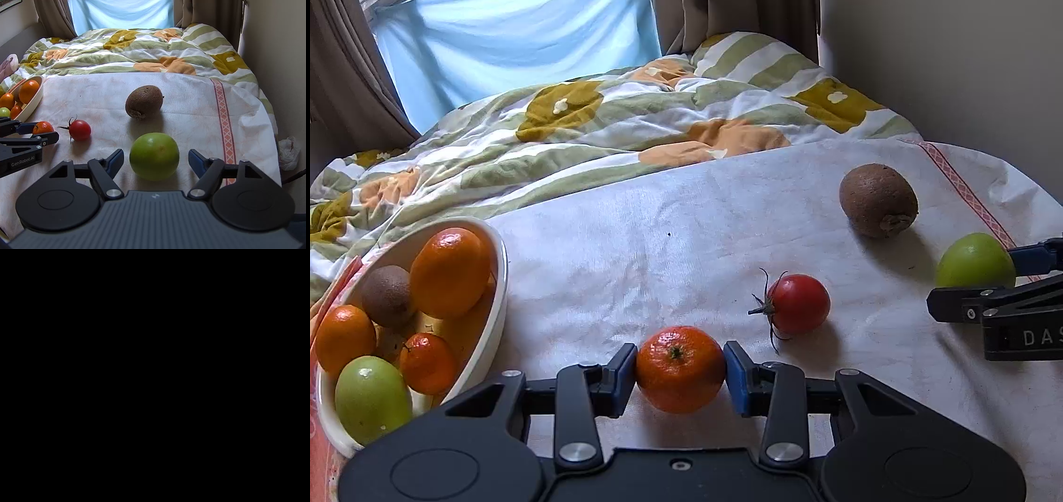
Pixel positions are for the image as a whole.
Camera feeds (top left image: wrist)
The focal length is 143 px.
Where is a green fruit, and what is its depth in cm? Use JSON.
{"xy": [154, 156], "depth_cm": 11.2}
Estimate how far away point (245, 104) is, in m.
0.200
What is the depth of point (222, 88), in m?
0.233
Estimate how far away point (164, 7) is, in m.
1.075
